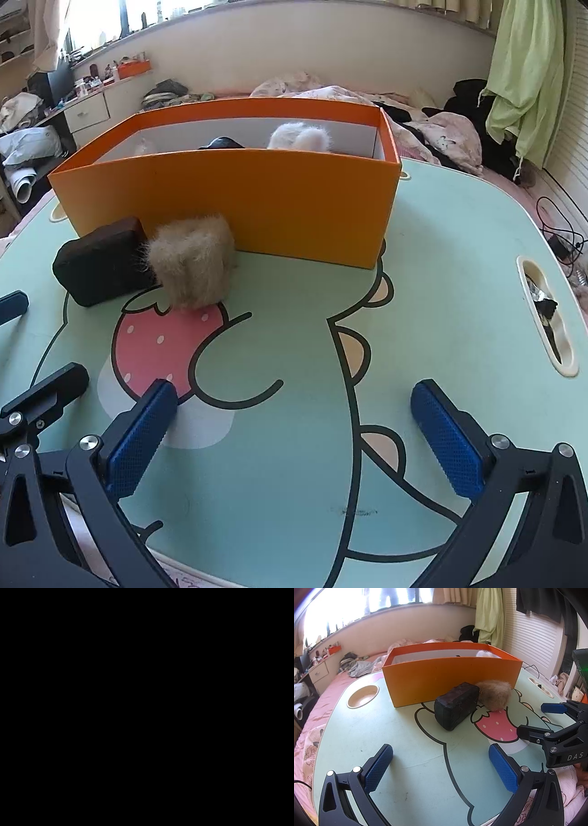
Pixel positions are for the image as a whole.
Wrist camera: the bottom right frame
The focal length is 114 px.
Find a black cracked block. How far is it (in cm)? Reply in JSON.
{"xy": [456, 705], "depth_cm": 10.9}
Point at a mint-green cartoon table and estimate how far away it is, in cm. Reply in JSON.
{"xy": [386, 734], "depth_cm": 12.7}
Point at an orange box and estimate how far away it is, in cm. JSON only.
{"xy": [450, 679], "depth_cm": 15.1}
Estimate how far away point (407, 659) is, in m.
0.219
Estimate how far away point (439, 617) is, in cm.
99.4
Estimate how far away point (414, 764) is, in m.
0.101
